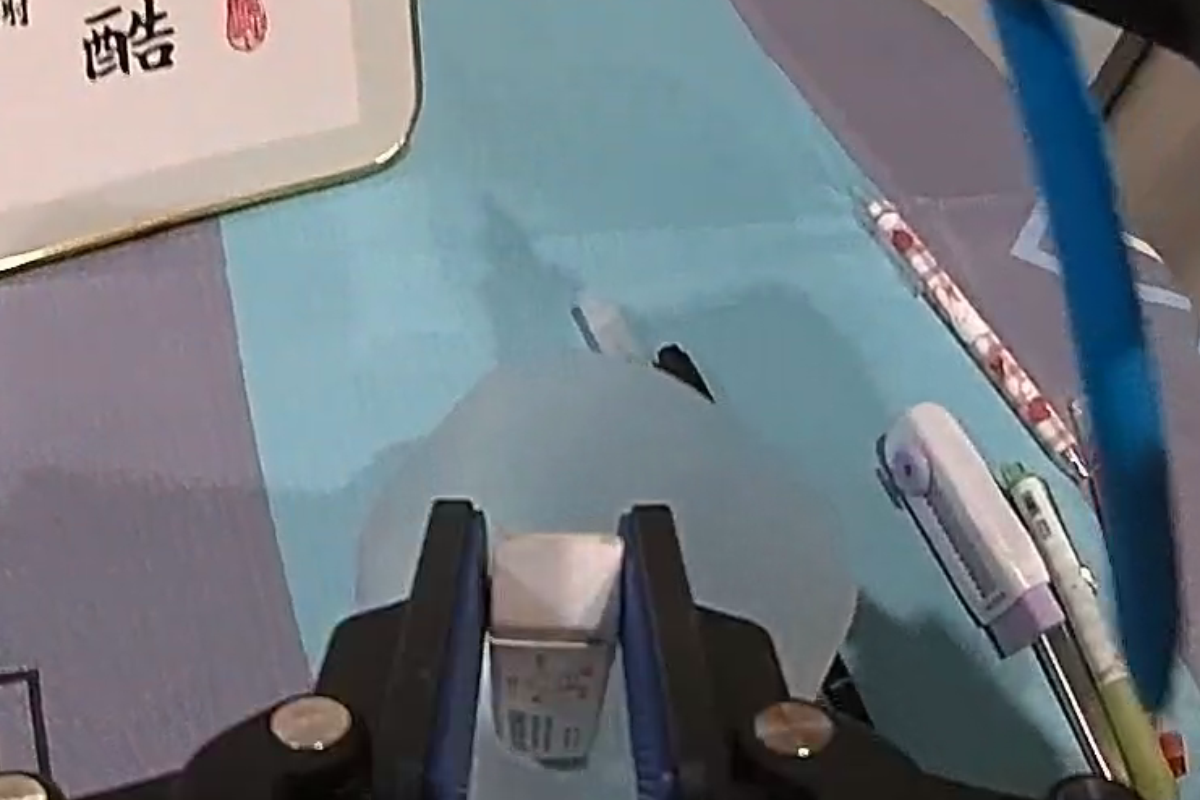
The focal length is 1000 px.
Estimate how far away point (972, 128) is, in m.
0.448
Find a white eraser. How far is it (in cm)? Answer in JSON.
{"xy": [553, 583], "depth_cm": 11.9}
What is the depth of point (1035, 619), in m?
0.237
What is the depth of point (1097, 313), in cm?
10.7
